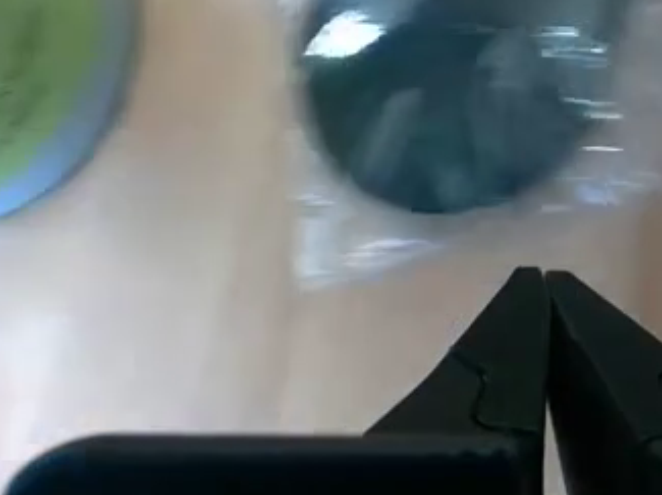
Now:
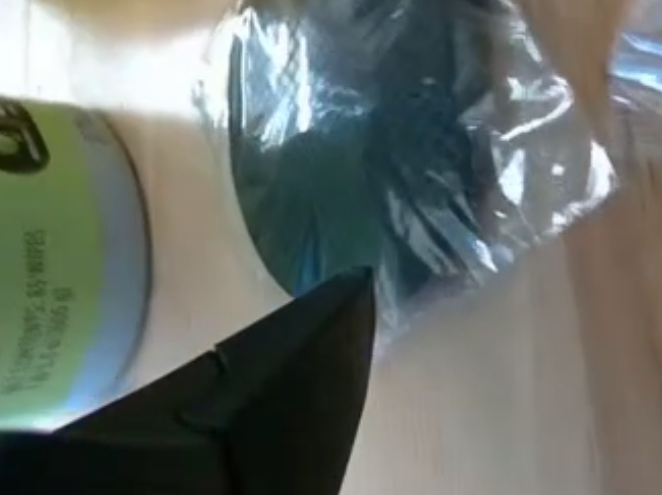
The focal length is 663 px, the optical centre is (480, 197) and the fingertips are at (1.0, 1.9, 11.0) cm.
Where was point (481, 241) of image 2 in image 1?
[572, 176]
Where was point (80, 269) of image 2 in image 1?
[62, 69]
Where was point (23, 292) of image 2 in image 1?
[2, 70]
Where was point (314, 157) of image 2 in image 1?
[406, 48]
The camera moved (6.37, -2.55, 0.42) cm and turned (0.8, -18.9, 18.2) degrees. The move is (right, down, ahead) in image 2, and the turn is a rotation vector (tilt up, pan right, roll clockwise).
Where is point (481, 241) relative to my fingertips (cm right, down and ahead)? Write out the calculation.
In image 1: (572, 176)
Lens distortion: small
Without the rotation = (572, 176) rotated by (-0.8, 18.9, -18.2) degrees = (799, 116)
Disparity in x = 799 − 481 = 318 px
Pixels from centre = 799 − 480 = 319 px
Depth = (focal length × move right − pixels from centre × move ahead) ÷ disparity = (663 × 6.37 − 319 × 0.42) ÷ 318 = (4223.31 − 133.98) ÷ 318 = 4089.33 ÷ 318 = 12.9 cm
Right of the camera = (x − centre x) × depth ÷ focal length = (481 − 480) × 12.9 ÷ 663 = 0.0 cm
Down from the camera = (y − centre y) × depth ÷ focal length = (241 − 197) × 12.9 ÷ 663 = 0.9 cm
From the fingertips = (right, down, depth) − fingertips = (0.0, 0.9, 12.9) − (1.0, 1.9, 11.0) = (-1.0, -1.0, 1.9) cm
Between the fingers? no
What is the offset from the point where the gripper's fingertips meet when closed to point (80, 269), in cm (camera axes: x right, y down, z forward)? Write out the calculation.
In image 1: (62, 69)
Lens distortion: small
Without the rotation = (62, 69) rotated by (-0.8, 18.9, -18.2) degrees = (306, 182)
Disparity in x = 306 − 80 = 226 px
Pixels from centre = 306 − 480 = -174 px
Depth = (focal length × move right − pixels from centre × move ahead) ÷ disparity = (663 × 6.37 − (-174) × 0.42) ÷ 226 = (4223.31 − (-73.08)) ÷ 226 = 4296.39 ÷ 226 = 19.0 cm
Right of the camera = (x − centre x) × depth ÷ focal length = (80 − 480) × 19.0 ÷ 663 = -11.5 cm
Down from the camera = (y − centre y) × depth ÷ focal length = (269 − 197) × 19.0 ÷ 663 = 2.1 cm
From the fingertips = (right, down, depth) − fingertips = (-11.5, 2.1, 19.0) − (1.0, 1.9, 11.0) = (-12.5, 0.2, 8.0) cm
Between the fingers? no
